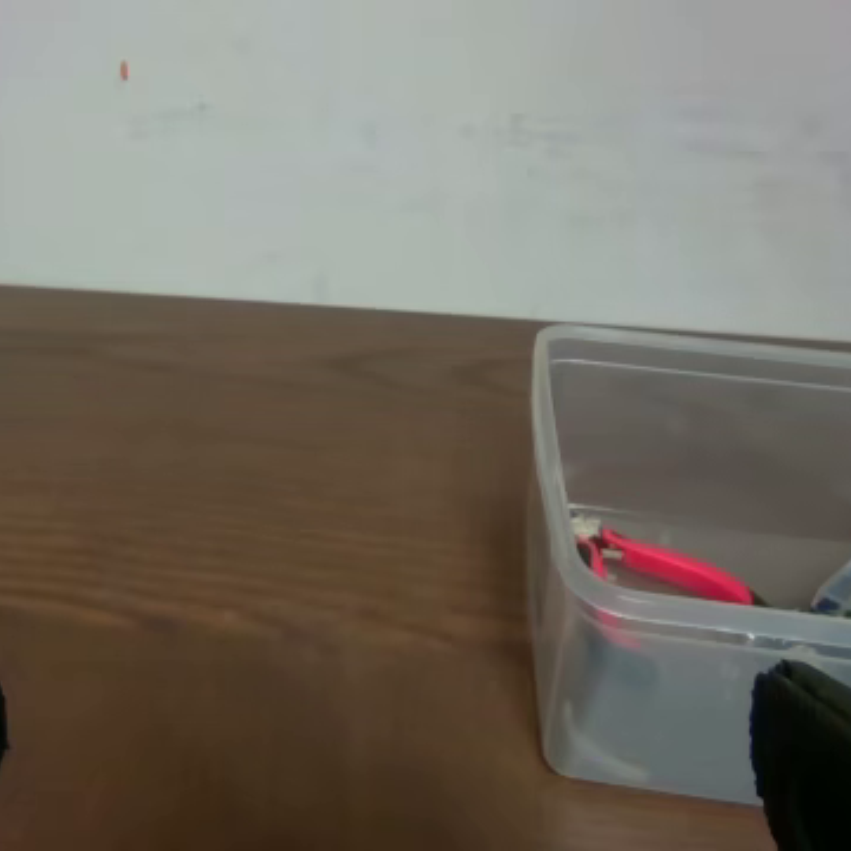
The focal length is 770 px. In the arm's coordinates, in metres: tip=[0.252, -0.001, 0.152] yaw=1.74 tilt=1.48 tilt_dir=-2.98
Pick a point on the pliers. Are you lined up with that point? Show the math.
Pliers: pixel (658, 568)
Going straight down, the gripper lands: below the picture
Error right in the picture ≈ 0.137 m
Error up in the picture ≈ 0.206 m
Picture right, in the arm's axes = (cos(yaw), sin(yaw)) = (cos(1.74), sin(1.74)) = (-0.168, 0.986)
Picture up, in the arm's axes = (-sin(yaw), cos(yaw)) = (-0.986, -0.168)
Move = error right × picture right + error up × picture up = 0.137 × (-0.168, 0.986) + 0.206 × (-0.986, -0.168) = (-0.226, 0.100) m
Goal = tip + move = (0.252, -0.001) + (-0.226, 0.100) = (0.026, 0.099) m
Distance to move = √((-0.226)² + 0.100²) = 0.247 m
Lined up (within 0.02 m)? 0.247 ≥ 0.02, so no
